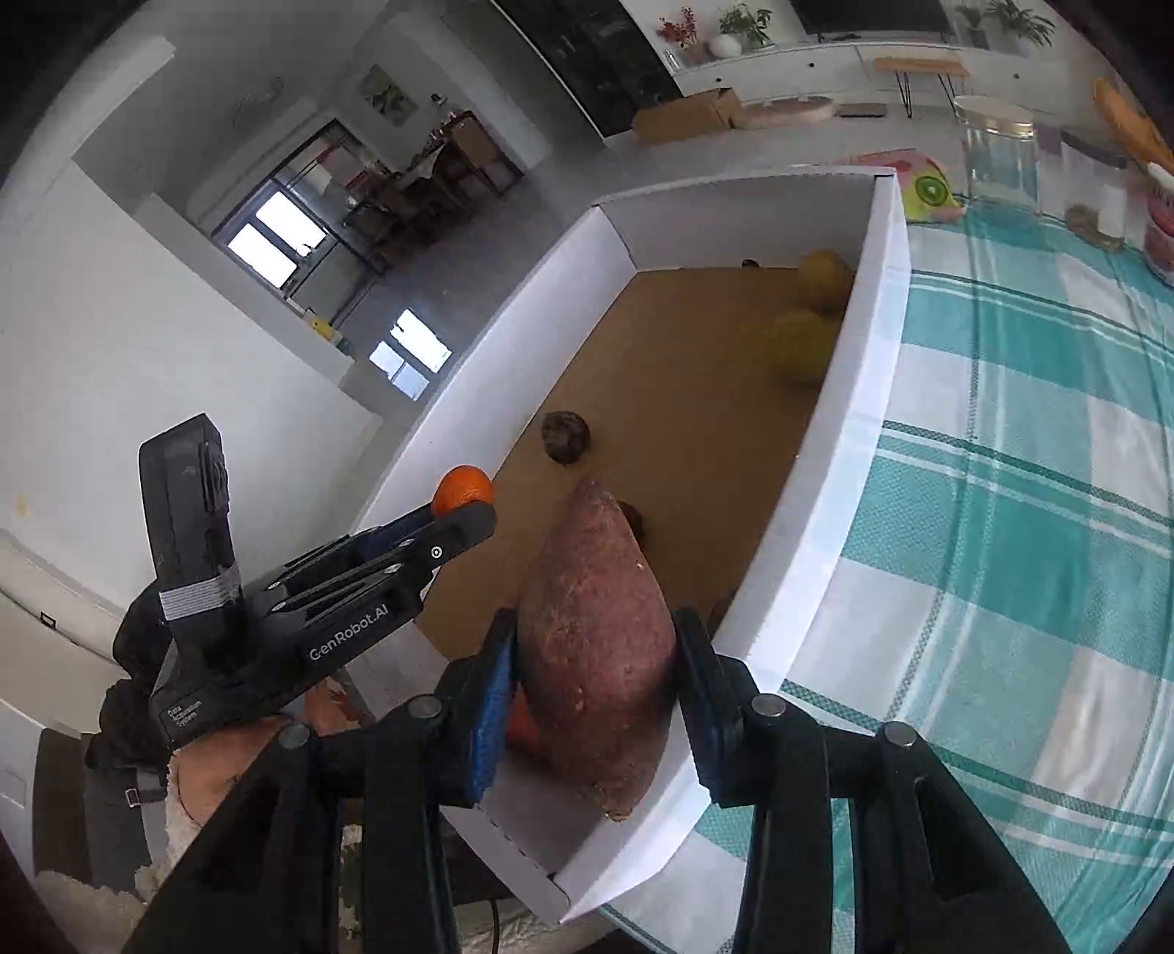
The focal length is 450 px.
Q: How far does the sweet potato located at 596,643 sit from the yellow-green fruit located at 825,273 (m)? No need to be exact.
A: 0.32
Q: Could you check which is nearer to the camera, the yellow-green fruit located at 825,273 or the sweet potato?
A: sweet potato
